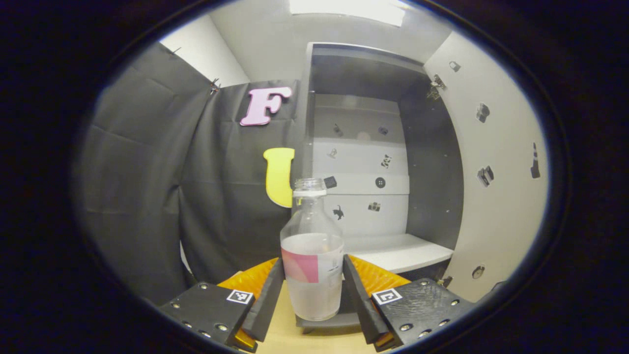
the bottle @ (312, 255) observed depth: 11 cm
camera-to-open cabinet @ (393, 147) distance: 55 cm
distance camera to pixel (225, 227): 70 cm
